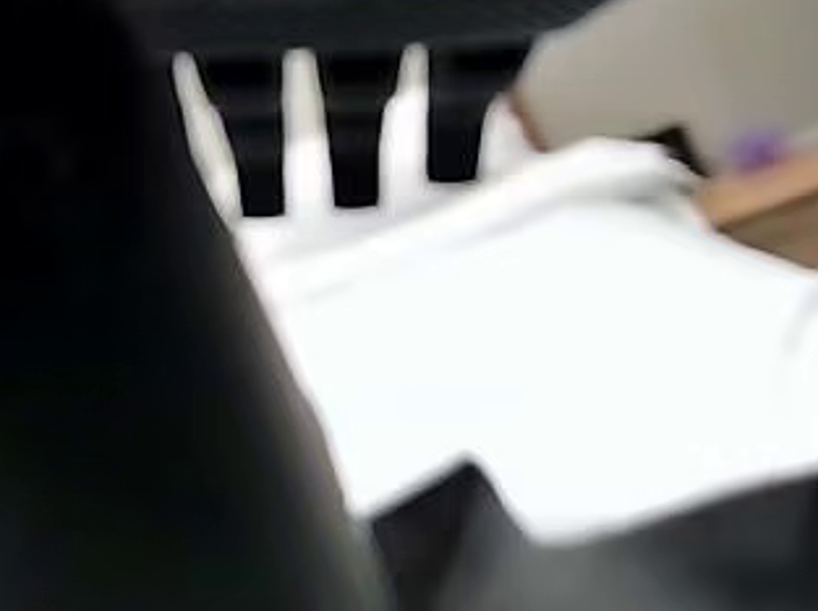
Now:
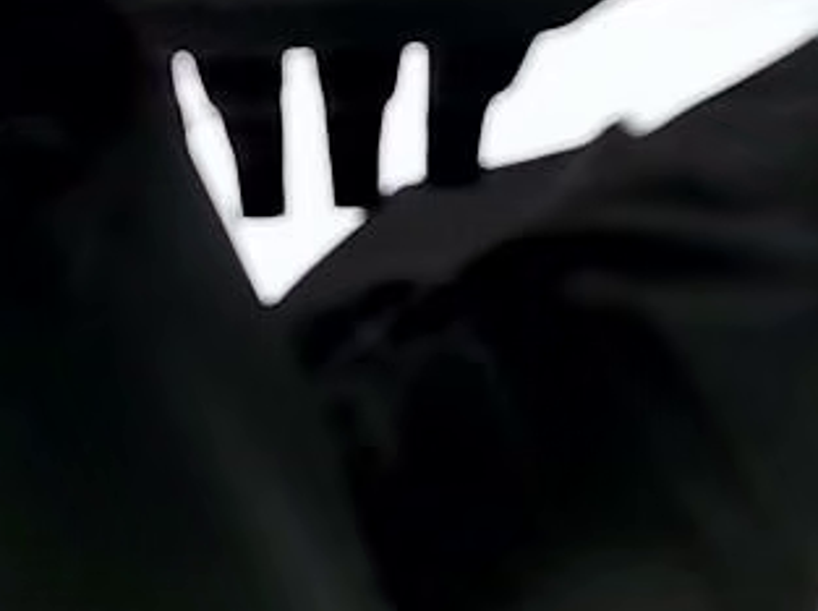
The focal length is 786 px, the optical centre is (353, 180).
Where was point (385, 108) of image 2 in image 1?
on the gripper
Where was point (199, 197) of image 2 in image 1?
on the gripper
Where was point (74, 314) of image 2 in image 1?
on the gripper
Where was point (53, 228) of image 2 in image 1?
on the gripper
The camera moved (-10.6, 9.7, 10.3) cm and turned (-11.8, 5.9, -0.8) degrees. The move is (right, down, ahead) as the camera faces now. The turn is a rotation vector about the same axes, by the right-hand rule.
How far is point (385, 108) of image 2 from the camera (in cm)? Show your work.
Same point in image 1: it moves with the camera, so can't triangulate
Depth ≈ 12.0 cm
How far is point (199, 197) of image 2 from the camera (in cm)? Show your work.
Same point in image 1: it moves with the camera, so can't triangulate
Depth ≈ 7.8 cm
